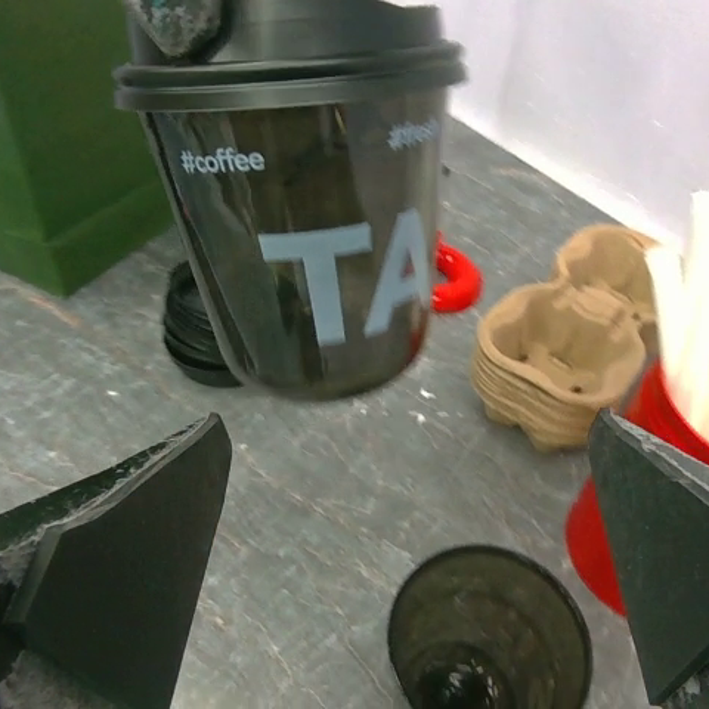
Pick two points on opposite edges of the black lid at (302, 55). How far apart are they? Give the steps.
Actual size ≈ 7.1 cm
Edges: (133, 55), (460, 55)
Size in the image = 460 - 133 = 327 px
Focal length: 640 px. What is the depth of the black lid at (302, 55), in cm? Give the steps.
Distance = focal length * actual size / size in the image = 640 * 7.1 / 327 = 13.9 cm
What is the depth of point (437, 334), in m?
0.542
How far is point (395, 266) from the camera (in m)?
0.157
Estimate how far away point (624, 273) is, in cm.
53.9
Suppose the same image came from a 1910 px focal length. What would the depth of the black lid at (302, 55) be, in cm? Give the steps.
Distance = focal length * actual size / size in the image = 1910 * 7.1 / 327 = 41.5 cm
